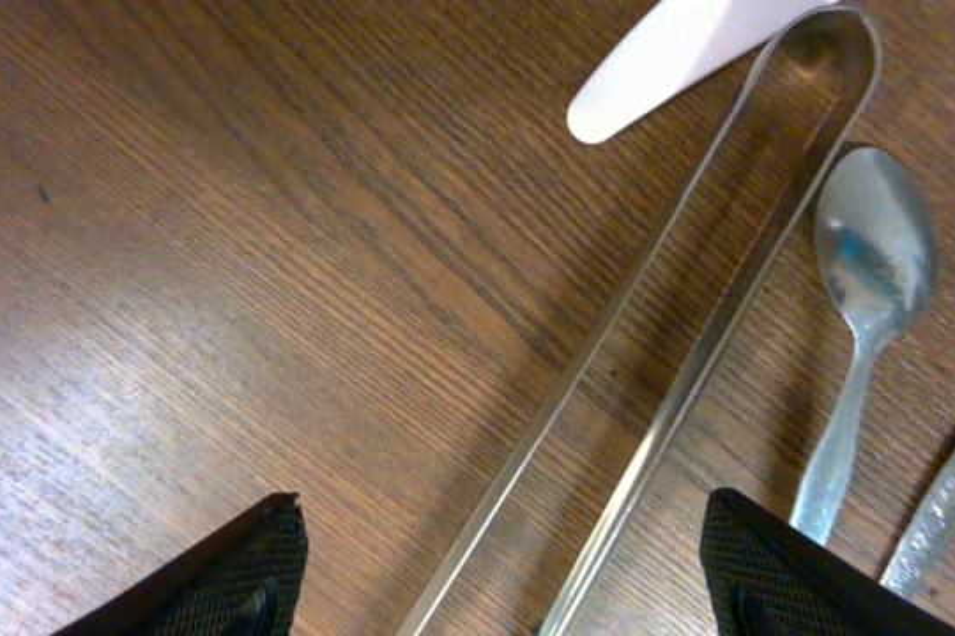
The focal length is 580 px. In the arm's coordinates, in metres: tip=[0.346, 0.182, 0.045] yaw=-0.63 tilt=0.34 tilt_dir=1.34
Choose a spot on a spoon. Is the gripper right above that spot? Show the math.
Spoon: pixel (872, 223)
Spot straight below the gripper: (534, 417)
Offset right in the picture ≈ 0.076 m
Offset up in the picture ≈ 0.052 m
Picture right, in the arm's axes = (cos(yaw), sin(yaw)) = (cos(-0.63), sin(-0.63)) = (0.808, -0.589)
Picture up, in the arm's axes = (-sin(yaw), cos(yaw)) = (0.589, 0.808)
Move = offset right * picture right + offset up * picture up = 0.076 * (0.808, -0.589) + 0.052 * (0.589, 0.808) = (0.092, -0.003) m
New position = tip + move = (0.346, 0.182) + (0.092, -0.003) = (0.438, 0.179) m
Distance to move = sqrt(0.092^2 + (-0.003)^2) = 0.092 m
Lined up (within 0.02 m)? 0.092 >= 0.02, so no
